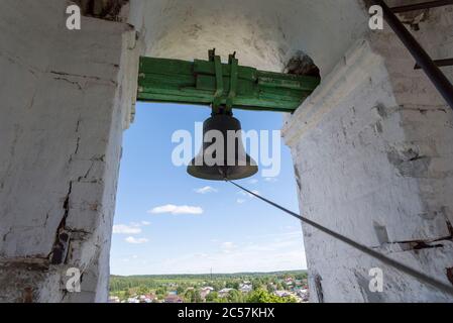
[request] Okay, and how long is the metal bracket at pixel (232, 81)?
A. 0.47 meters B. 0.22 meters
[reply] A
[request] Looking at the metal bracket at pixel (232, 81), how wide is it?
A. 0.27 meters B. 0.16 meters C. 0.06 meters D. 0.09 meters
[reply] C
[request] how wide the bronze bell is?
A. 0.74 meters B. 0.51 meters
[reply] B
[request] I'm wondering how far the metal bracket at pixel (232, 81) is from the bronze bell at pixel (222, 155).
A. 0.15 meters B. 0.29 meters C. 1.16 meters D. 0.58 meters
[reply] D
